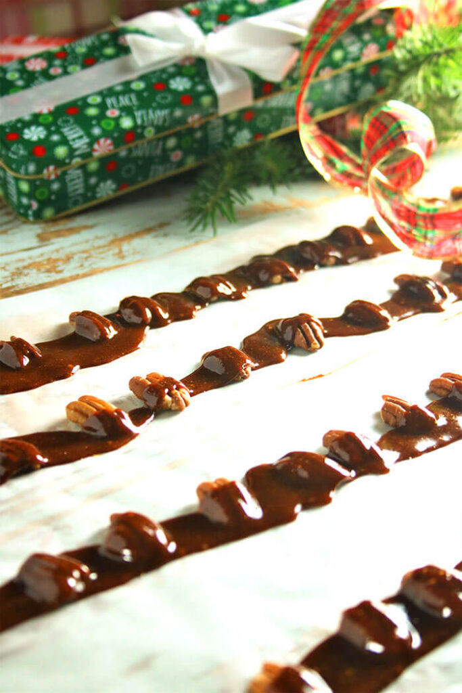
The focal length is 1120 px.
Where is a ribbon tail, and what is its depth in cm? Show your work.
Location: (230, 86)
Endpoints: (213, 58), (243, 107)
Apparent span = sqrt((243 - 213)^2 + (107 - 58)^2) = 57 px
True span ≈ 3.6 cm
Depth = focal length * true span / apparent span = 1120 * 3.6 / 57 = 70.7 cm
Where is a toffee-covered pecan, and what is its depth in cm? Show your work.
Location: (378, 629)
Endpoints: (341, 618), (420, 640)
Apparent span = sqrt((420 - 341)^2 + (640 - 618)^2) = 82 px
True span ≈ 3.2 cm
Depth = focal length * true span / apparent span = 1120 * 3.2 / 82 = 43.7 cm
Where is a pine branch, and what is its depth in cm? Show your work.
Location: (240, 179)
Endpoints: (185, 213), (299, 145)
Apparent span = sqrt((299 - 185)^2 + (213 - 145)^2) = 133 px
True span ≈ 8.7 cm
Depth = focal length * true span / apparent span = 1120 * 8.7 / 133 = 73.3 cm
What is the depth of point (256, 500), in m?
0.489
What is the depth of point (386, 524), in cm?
48.5
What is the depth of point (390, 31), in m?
0.751
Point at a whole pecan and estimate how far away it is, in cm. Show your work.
Location: (53, 578)
Endpoints: (17, 576), (90, 579)
Apparent span = sqrt((90 - 17)^2 + (579 - 576)^2) = 73 px
True span ≈ 2.9 cm
Depth = focal length * true span / apparent span = 1120 * 2.9 / 73 = 44.5 cm
